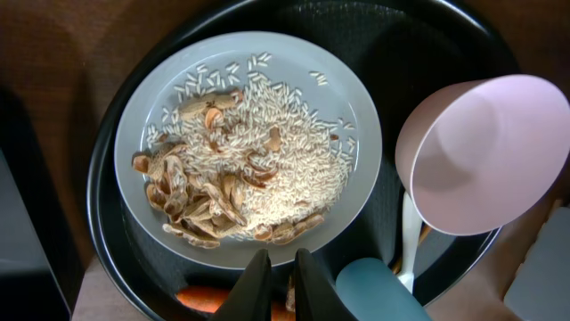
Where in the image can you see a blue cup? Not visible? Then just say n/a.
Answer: (383, 290)
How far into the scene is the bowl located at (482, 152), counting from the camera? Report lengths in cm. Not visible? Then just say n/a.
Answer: 24.6
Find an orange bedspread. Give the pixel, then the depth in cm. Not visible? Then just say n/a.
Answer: n/a
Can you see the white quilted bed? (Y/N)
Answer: N
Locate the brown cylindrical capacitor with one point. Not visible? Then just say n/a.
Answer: n/a
